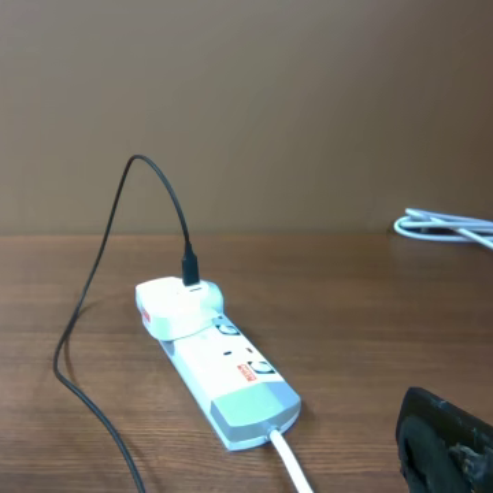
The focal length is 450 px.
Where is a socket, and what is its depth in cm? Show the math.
Location: (217, 359)
Edge pixels: (180, 378), (244, 336)
Size in the image = √((244 - 180)² + (378 - 336)²) = 77 px
Real size ≈ 6.6 cm
Distance = focal length × real size / size in the image = 450 × 6.6 / 77 = 38.6 cm
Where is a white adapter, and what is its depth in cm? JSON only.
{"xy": [178, 304], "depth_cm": 37.4}
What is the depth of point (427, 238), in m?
0.628
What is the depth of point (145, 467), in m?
0.296
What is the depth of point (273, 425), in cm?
30.6
